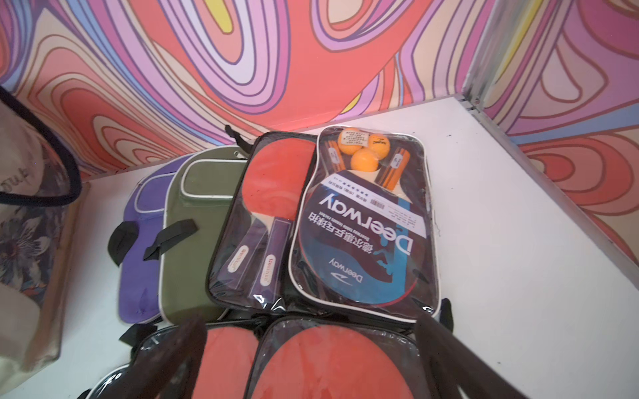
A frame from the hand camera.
In this image, the red paddle pack near <245, 284> sits on the gripper's left.
From the end effector fingertips to the bag near <362, 265> it is 16.5 cm.
Projected onto the approach axis, the distance from the fingertips to the red paddle pack near <245, 284> comes to 12.5 cm.
